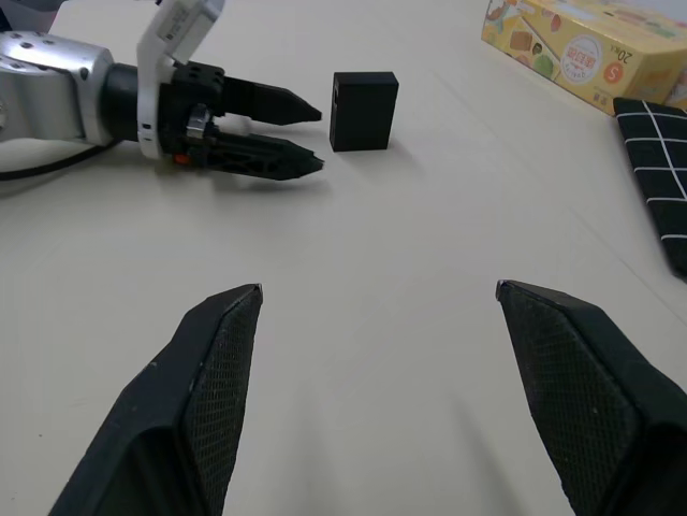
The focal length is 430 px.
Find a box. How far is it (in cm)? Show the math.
Pixel: (364, 109)
Edge pixels: (364, 72), (364, 149)
Apparent span = 149 − 72 = 77 px
True span ≈ 5.4 cm
Depth = focal length × true span / apparent span = 430 × 5.4 / 77 = 30.2 cm
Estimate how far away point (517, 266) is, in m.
0.253
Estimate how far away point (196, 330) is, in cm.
7.4
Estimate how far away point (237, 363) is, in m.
0.083
